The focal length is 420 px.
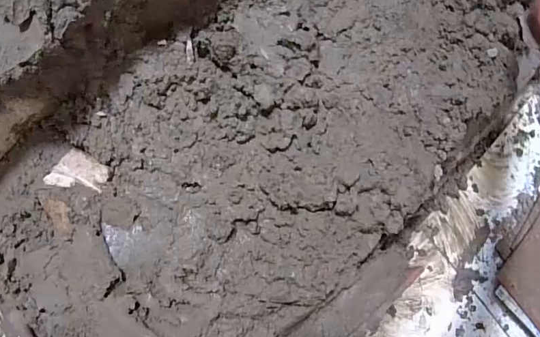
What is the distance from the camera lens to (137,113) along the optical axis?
439 millimetres

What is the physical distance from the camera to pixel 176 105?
0.44 metres

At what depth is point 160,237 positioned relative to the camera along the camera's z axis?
0.41 metres

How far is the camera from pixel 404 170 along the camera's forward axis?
17.83 inches

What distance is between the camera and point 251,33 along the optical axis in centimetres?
46.1

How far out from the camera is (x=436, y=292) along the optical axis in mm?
591

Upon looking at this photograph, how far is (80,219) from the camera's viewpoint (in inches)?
16.01

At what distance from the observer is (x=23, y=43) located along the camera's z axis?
1.098ft

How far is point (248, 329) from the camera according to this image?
0.39 metres
